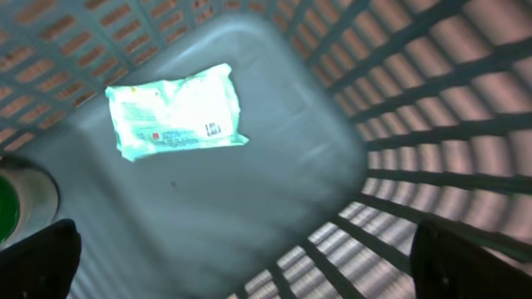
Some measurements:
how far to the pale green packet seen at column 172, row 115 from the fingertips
Close to 20.5 cm.

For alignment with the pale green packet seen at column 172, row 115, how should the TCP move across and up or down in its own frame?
You'd move 5.5 cm to the left and 4.1 cm down.

